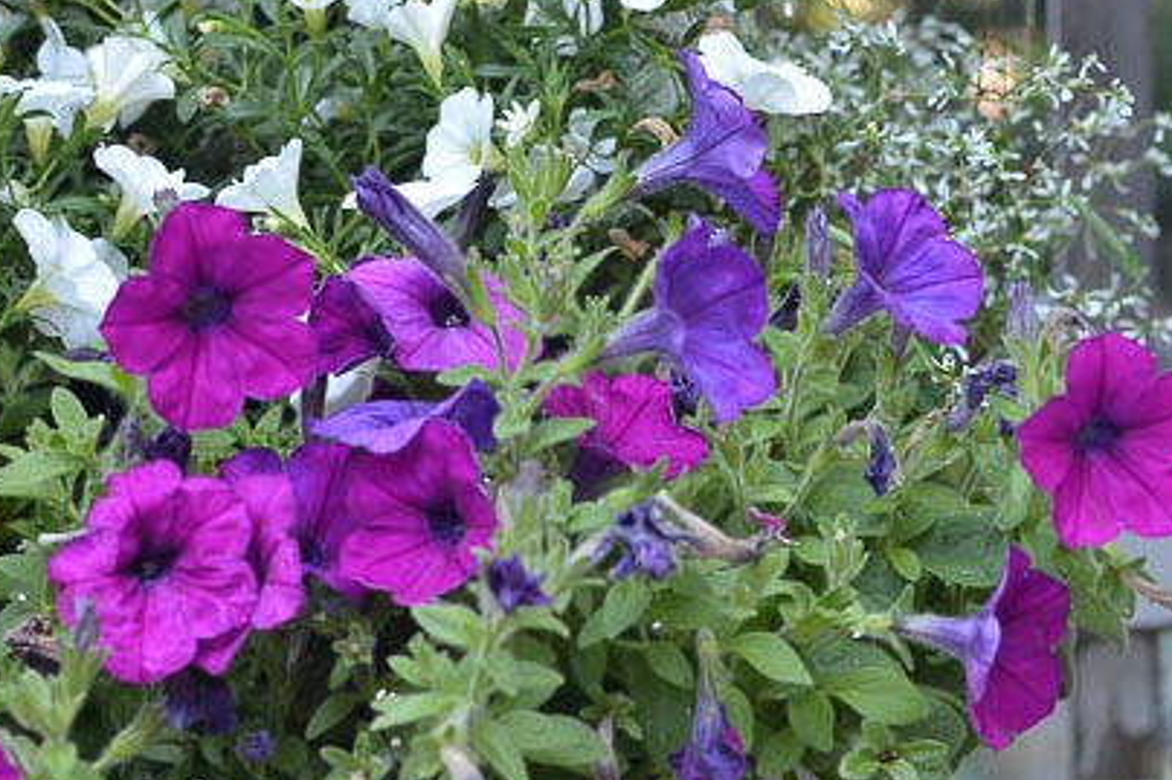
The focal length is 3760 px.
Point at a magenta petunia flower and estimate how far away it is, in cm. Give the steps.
Position in the image: (213, 317)
Endpoints: (181, 427), (245, 216)
Size in the image = sqrt((245 - 181)^2 + (427 - 216)^2) = 220 px
True size: about 6.6 cm
Depth = focal length * true size / size in the image = 3760 * 6.6 / 220 = 112.8 cm
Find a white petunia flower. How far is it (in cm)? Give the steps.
Position in the image: (68, 279)
Endpoints: (33, 210), (91, 346)
Size in the image = sqrt((91 - 33)^2 + (346 - 210)^2) = 148 px
True size: about 4.7 cm
Depth = focal length * true size / size in the image = 3760 * 4.7 / 148 = 119.4 cm
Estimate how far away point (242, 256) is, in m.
1.119
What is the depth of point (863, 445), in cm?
120.0
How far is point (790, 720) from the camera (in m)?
1.117
